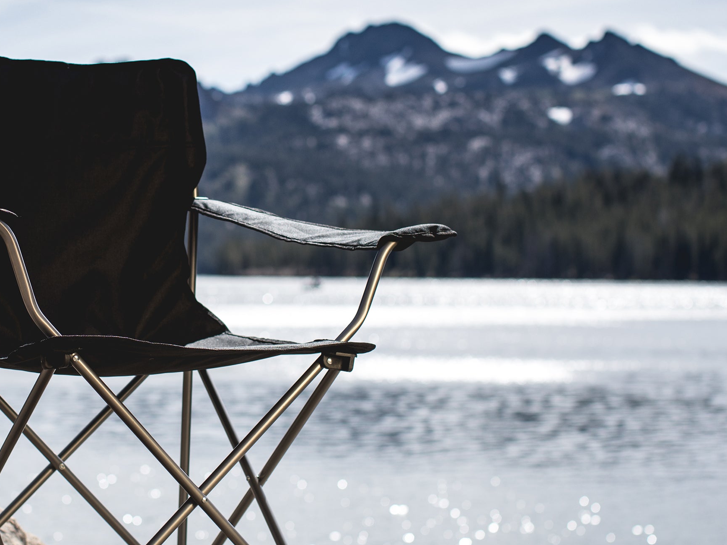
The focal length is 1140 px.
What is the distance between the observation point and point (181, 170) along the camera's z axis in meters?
2.67

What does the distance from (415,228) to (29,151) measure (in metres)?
1.00

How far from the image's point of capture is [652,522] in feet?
39.5

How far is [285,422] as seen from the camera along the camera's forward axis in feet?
56.8

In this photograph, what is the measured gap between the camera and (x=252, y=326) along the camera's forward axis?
117ft

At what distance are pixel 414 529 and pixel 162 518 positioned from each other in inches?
96.5

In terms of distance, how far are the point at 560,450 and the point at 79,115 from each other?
14191 mm

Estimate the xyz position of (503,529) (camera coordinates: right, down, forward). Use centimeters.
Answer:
(135, 253, 1157)

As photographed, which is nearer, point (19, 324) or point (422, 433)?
point (19, 324)

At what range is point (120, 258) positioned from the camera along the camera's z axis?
263cm

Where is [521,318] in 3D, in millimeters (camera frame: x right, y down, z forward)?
(6576, 1919, 49681)

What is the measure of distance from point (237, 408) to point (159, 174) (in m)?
15.5

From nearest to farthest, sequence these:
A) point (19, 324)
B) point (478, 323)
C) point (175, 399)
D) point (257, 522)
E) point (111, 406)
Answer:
point (111, 406) → point (19, 324) → point (257, 522) → point (175, 399) → point (478, 323)

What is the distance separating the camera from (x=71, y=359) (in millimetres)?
1951

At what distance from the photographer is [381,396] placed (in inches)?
854

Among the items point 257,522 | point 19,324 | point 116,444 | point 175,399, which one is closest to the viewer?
point 19,324

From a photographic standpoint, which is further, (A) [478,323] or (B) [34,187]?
(A) [478,323]

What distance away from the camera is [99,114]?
2.63 meters

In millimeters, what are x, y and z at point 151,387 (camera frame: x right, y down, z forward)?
(-4240, 2314, 22572)

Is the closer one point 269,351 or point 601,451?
point 269,351

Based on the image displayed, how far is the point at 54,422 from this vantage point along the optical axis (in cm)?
1524

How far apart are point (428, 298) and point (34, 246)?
6820cm

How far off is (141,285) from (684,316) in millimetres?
49482
